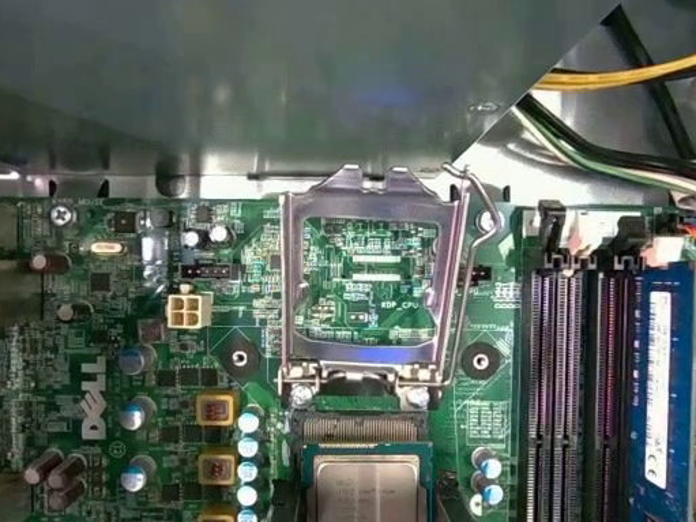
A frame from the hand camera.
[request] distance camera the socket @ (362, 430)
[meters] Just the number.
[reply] 0.161
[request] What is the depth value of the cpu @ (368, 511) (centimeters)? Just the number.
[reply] 14.8
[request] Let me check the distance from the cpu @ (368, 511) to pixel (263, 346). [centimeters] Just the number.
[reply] 5.7
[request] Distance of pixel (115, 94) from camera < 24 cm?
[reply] yes
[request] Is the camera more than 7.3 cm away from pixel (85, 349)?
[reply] yes
